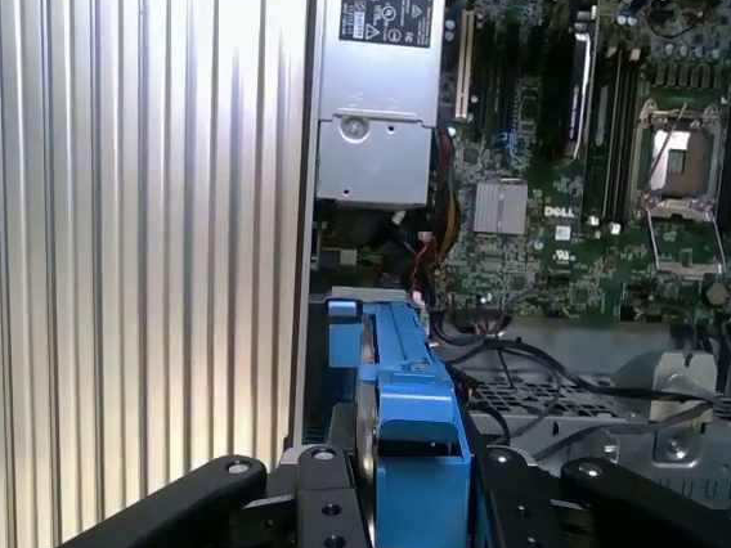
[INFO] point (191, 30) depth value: 43 centimeters
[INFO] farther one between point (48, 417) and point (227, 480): Point (48, 417)
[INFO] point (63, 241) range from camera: 45 centimeters
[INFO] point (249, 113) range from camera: 44 centimeters
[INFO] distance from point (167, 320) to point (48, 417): 14 centimeters
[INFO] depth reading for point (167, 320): 46 centimeters
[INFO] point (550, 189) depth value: 44 centimeters
